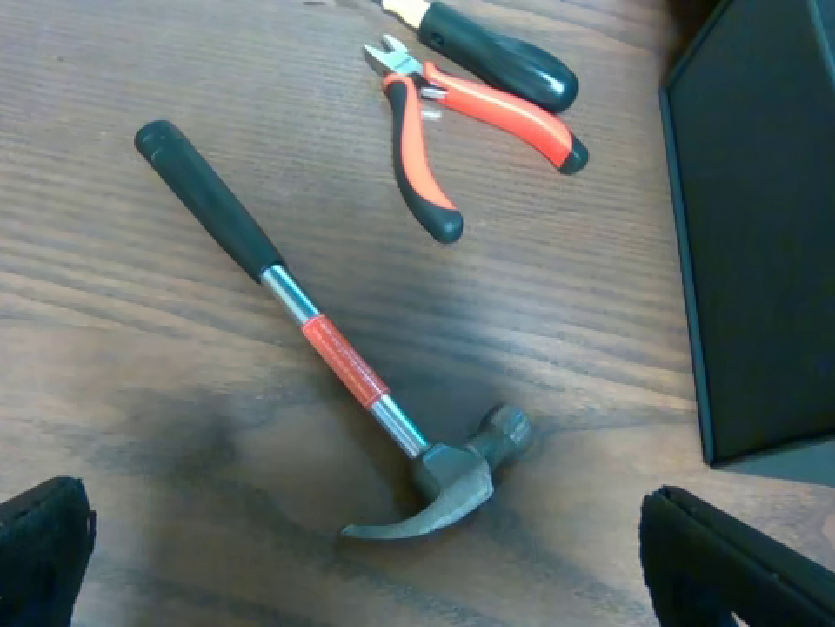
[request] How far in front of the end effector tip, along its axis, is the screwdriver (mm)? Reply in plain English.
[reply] That'd be 196 millimetres.
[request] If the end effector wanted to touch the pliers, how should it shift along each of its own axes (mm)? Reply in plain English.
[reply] Shift 21 millimetres right, 56 millimetres up and 191 millimetres forward.
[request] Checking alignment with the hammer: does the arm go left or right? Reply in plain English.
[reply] Should be right.
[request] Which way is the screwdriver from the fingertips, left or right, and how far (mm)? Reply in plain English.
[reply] 59 millimetres right to line up with the screwdriver.
